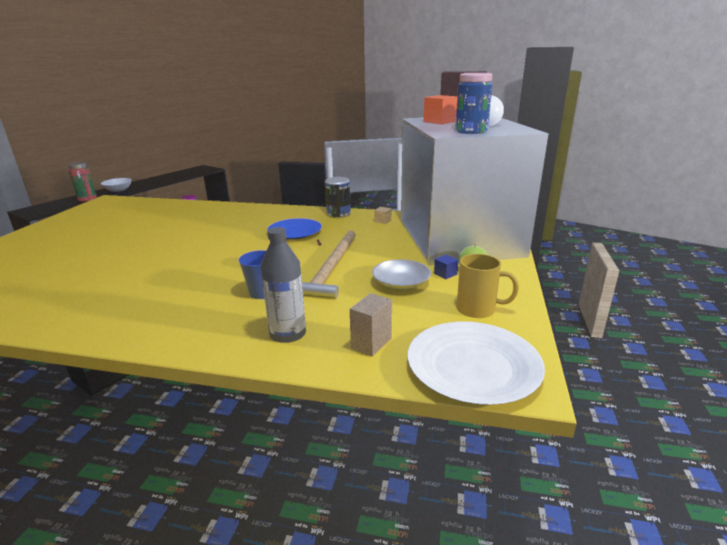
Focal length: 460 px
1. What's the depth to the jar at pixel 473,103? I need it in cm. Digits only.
95.6
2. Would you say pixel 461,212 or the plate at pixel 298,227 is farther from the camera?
plate at pixel 298,227
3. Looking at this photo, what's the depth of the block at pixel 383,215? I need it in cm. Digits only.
132.2
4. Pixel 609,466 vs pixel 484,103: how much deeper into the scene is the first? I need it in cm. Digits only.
58.0
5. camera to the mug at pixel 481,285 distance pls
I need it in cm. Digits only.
83.3
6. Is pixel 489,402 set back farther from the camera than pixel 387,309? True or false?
False
